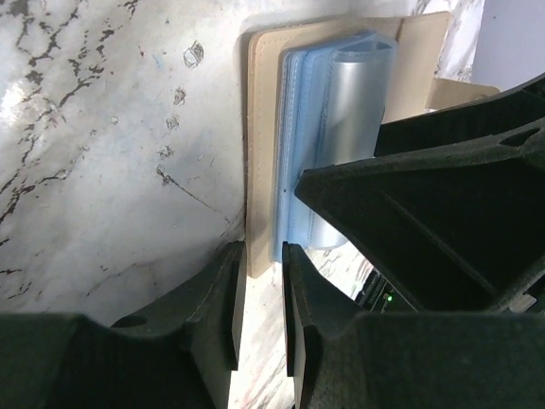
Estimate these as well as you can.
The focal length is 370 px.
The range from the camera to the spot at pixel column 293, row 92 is 13.4 cm.
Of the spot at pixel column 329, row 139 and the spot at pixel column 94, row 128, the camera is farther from the spot at pixel column 329, row 139.
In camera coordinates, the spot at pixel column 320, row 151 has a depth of 15.6 cm.
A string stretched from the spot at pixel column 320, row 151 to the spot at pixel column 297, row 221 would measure 3.3 cm.
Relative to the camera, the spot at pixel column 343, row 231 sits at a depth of 14.1 cm.
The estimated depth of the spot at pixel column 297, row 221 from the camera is 16.7 cm.
